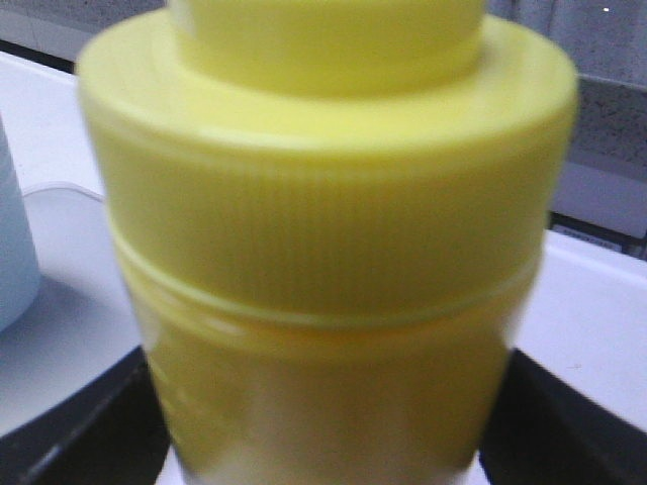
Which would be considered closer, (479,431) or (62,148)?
(479,431)

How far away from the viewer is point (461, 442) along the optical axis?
10.3cm

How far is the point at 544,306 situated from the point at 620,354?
0.039m

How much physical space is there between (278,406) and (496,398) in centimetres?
4.5

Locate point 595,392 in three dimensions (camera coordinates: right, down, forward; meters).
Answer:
(0.118, 0.070, 0.216)

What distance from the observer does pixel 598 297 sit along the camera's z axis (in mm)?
262

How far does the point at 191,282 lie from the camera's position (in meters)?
0.114

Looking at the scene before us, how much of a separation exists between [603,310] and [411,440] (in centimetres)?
20.7

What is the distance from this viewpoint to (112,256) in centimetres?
23.2

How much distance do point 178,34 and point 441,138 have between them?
10.5cm

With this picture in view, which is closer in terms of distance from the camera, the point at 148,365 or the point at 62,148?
the point at 148,365

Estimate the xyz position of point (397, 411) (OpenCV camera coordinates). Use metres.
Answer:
(0.014, 0.032, 0.088)

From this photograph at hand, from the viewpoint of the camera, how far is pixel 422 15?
0.558 ft

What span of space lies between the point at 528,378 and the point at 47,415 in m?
0.081

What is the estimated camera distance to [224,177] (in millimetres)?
117

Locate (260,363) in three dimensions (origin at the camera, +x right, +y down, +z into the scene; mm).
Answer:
(-10, 22, 84)

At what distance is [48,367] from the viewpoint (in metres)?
0.182

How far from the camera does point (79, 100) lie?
276 mm

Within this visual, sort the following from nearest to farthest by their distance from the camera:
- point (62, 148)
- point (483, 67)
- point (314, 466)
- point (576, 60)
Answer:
point (314, 466)
point (483, 67)
point (576, 60)
point (62, 148)

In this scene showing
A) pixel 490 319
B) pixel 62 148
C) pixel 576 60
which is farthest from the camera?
pixel 62 148

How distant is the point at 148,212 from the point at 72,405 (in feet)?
0.194

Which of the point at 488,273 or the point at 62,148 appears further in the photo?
the point at 62,148

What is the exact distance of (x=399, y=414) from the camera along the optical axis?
88 mm
